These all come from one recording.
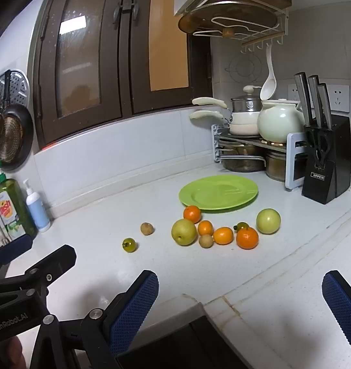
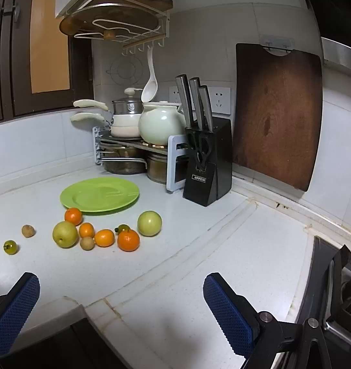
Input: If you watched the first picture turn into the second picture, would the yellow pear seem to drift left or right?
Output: left
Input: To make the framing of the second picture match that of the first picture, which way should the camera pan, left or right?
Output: left
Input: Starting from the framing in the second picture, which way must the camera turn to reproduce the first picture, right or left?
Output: left
